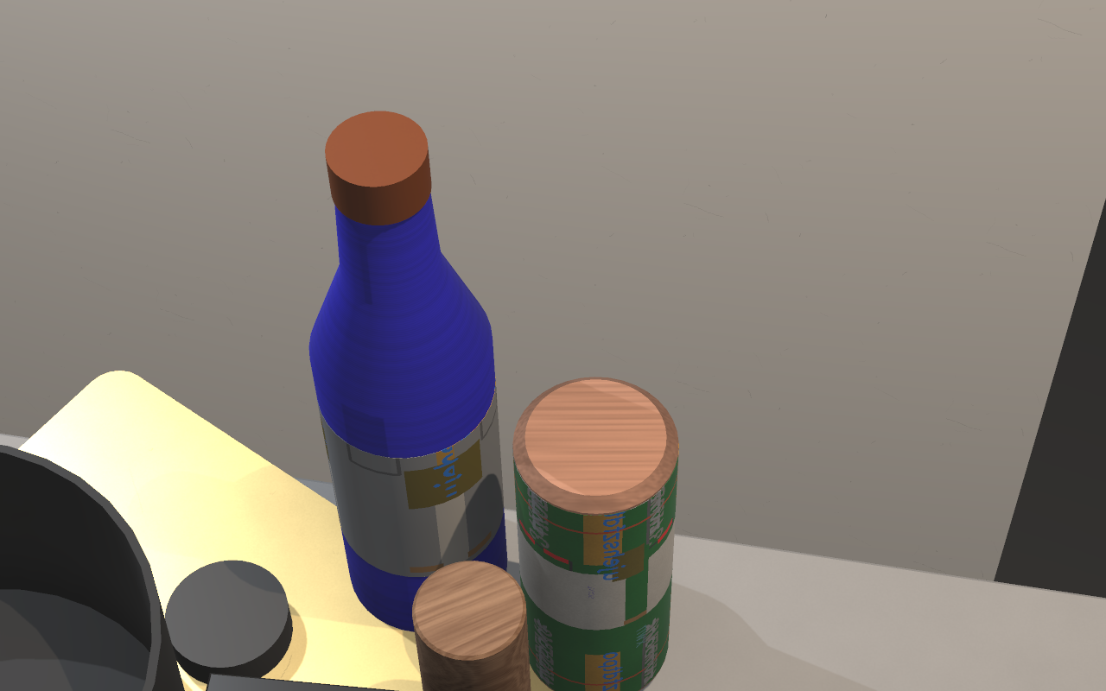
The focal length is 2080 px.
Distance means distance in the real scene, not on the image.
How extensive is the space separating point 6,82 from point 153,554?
1.482 ft

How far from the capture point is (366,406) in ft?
2.162

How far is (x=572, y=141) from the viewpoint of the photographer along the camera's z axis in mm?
1105

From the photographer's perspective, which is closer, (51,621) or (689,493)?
(51,621)

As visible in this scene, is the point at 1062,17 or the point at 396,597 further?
the point at 1062,17

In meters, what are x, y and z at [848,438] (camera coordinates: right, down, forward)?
(0.181, 0.057, 1.271)

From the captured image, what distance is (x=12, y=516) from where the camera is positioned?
738 millimetres

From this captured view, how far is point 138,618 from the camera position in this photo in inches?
29.27

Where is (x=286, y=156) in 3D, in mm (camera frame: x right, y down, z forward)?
(-149, -105, 1159)

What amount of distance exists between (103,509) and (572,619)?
16.1 cm

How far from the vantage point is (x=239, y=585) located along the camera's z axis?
2.512ft

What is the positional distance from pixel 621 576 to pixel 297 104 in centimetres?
51.6

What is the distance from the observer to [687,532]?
1.389 metres

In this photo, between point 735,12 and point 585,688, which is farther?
point 735,12

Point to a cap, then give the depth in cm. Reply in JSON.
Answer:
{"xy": [229, 621], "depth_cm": 75.6}

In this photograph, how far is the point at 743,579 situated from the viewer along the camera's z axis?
0.781m

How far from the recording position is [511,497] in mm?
1395

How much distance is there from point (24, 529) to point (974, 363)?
62.3 cm
